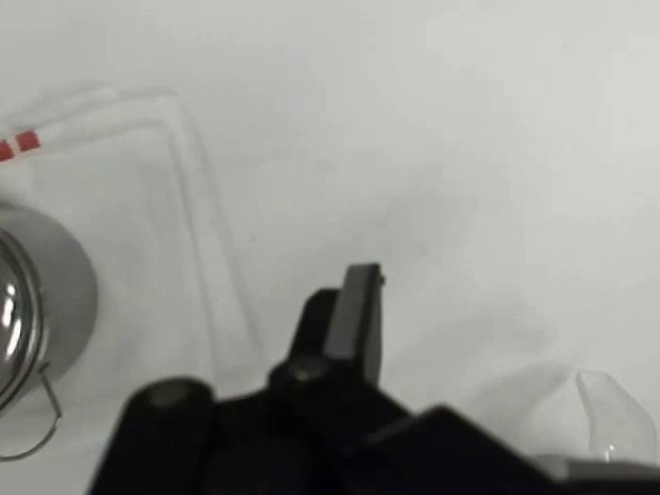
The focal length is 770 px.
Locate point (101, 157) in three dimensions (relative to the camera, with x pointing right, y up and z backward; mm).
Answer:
(-111, 45, -400)

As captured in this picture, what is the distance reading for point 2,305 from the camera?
1.051 feet

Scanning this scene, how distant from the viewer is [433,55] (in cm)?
39.7

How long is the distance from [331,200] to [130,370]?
129 millimetres

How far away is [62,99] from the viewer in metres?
0.399

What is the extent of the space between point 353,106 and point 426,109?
0.126ft

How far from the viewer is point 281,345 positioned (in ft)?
1.328

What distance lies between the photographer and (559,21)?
1.284 ft

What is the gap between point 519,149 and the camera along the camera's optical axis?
39.3 cm

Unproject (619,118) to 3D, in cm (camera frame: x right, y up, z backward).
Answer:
(15.2, 6.8, -38.8)

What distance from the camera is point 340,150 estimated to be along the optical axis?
1.319 feet

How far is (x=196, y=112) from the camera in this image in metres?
0.405

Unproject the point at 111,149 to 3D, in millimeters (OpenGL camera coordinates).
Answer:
(-107, 49, -400)

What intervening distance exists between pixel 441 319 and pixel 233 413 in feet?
0.954

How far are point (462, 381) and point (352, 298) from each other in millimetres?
271

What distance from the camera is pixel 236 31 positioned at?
401 millimetres

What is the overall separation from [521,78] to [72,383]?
0.892 ft

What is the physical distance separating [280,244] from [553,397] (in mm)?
161
